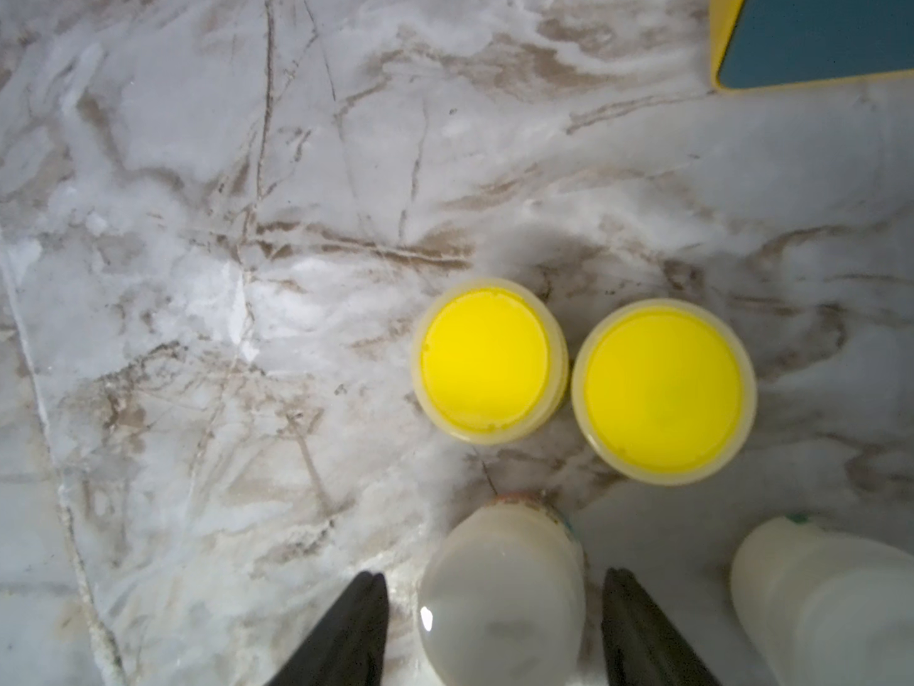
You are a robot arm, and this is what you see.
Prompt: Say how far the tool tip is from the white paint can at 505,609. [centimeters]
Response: Approximately 1.2 centimeters.

